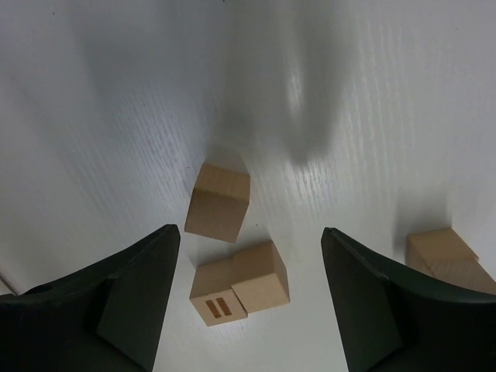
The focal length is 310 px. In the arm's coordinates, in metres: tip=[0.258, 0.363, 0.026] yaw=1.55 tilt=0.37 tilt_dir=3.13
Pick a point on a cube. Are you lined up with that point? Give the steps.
Cube: pixel (219, 203)
Spot straight below the gripper: (248, 217)
Gap right in the picture: about -0.015 m
Gap up in the picture: about 0.009 m
Picture right, in the arm's axes = (cos(yaw), sin(yaw)) = (cos(1.55), sin(1.55)) = (0.021, 1.000)
Picture up, in the arm's axes = (-sin(yaw), cos(yaw)) = (-1.000, 0.021)
Move = gap right * picture right + gap up * picture up = -0.015 * (0.021, 1.000) + 0.009 * (-1.000, 0.021) = (-0.009, -0.015) m
New position = tip + move = (0.258, 0.363) + (-0.009, -0.015) = (0.249, 0.348) m
Length of the move = sqrt((-0.009)^2 + (-0.015)^2) = 0.017 m
Lined up (within 0.02 m)? 0.017 < 0.02, so yes
